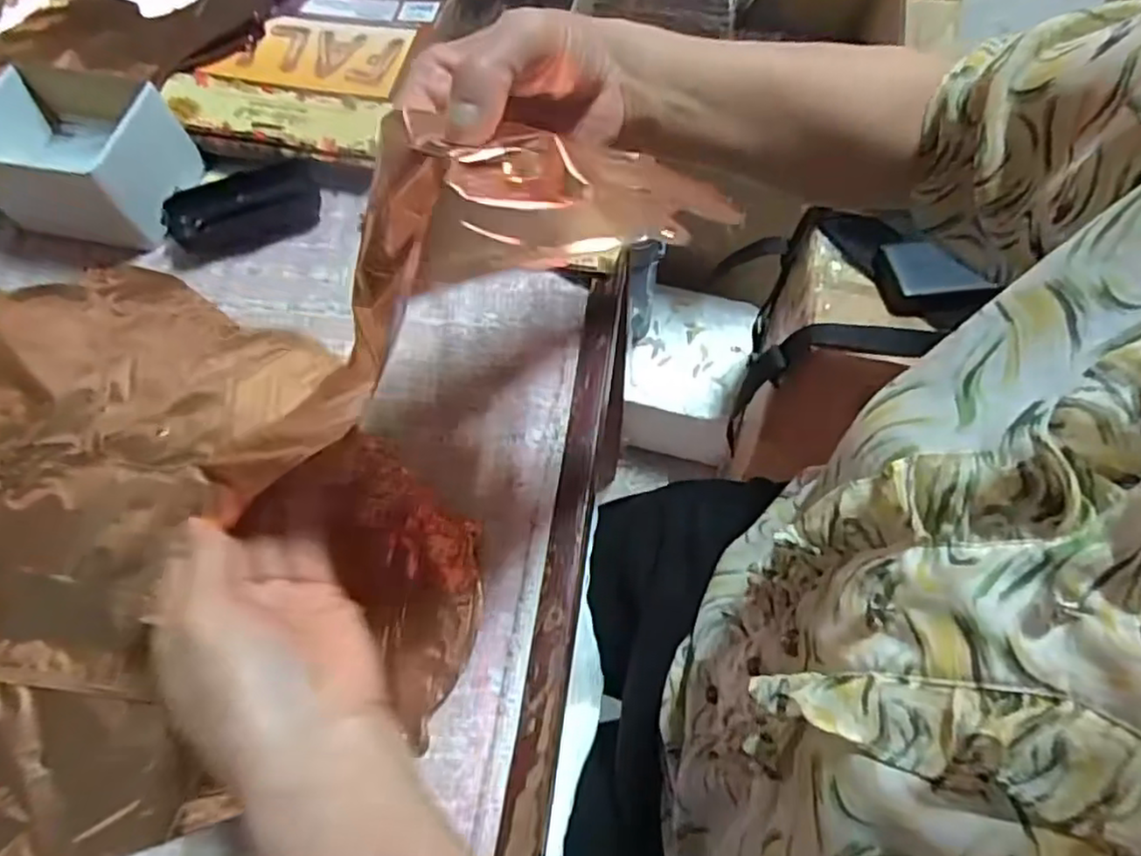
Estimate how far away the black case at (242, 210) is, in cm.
51.1
